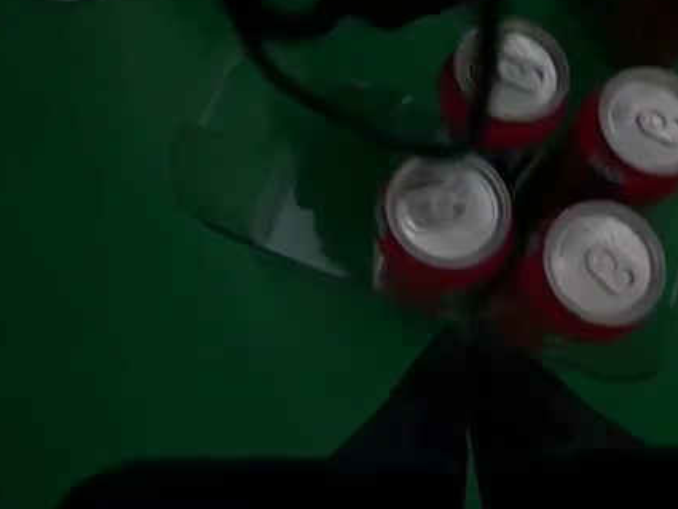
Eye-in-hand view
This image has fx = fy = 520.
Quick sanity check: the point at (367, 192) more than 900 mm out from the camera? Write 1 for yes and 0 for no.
0
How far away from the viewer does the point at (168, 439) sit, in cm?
33.3 cm
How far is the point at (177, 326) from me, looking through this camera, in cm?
34.9 cm
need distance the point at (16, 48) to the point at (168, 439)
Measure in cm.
30.0 cm
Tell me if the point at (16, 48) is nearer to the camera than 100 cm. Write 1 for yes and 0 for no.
1
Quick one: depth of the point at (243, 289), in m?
0.352 m
